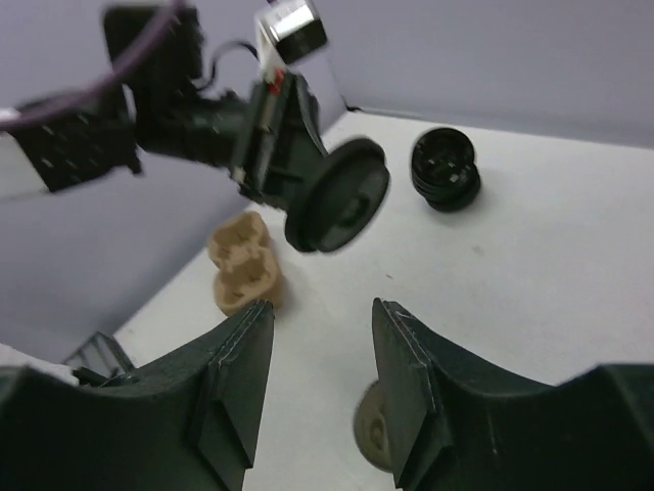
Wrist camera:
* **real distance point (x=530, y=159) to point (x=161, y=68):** 0.565 m.
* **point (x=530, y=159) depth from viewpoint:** 0.639 m.
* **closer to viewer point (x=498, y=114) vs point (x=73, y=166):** Point (x=73, y=166).
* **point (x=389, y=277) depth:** 0.586 m.
